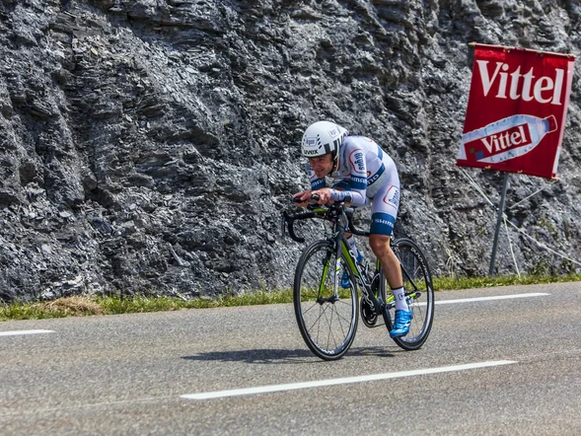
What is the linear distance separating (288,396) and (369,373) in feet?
5.57

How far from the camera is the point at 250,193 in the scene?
25813 millimetres

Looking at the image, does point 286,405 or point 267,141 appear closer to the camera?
point 286,405

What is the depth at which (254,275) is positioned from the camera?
985 inches

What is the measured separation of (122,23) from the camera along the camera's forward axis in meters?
25.7

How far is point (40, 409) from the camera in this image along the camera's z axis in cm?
988

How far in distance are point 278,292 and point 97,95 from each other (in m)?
3.64

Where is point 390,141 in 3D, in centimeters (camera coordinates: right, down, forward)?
(168, -129, 3078)

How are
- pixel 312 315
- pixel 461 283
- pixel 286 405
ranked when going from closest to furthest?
pixel 286 405 < pixel 312 315 < pixel 461 283

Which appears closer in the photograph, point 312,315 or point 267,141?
point 312,315

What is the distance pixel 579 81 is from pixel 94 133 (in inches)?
697

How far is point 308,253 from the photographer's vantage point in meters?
13.2

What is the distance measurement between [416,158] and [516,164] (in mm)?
2918

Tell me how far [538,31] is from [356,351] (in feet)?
80.8

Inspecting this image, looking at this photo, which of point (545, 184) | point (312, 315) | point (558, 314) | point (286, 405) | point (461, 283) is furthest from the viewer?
point (545, 184)

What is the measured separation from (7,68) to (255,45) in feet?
22.1

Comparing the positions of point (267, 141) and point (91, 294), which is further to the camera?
point (267, 141)

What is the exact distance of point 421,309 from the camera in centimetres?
1560

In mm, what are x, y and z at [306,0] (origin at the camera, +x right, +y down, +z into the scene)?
(264, -3633, 30469)

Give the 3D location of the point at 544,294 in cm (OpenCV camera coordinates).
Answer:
(316, 95, 2276)

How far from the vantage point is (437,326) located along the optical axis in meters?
17.5

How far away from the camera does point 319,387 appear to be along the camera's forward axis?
11602 millimetres

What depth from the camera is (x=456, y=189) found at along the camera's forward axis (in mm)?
32718
